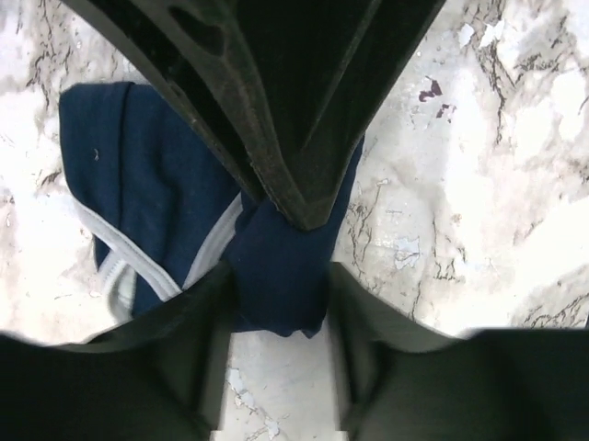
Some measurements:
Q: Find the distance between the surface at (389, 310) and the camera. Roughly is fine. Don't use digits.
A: Nine centimetres
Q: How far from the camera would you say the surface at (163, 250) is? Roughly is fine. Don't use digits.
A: Fifteen centimetres
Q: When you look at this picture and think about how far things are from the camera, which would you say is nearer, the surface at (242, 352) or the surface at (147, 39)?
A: The surface at (147, 39)
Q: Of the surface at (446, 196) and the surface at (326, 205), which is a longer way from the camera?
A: The surface at (446, 196)
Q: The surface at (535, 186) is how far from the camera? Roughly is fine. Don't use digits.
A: Fifteen centimetres
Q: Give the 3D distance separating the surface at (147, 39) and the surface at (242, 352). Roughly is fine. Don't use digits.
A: Thirteen centimetres
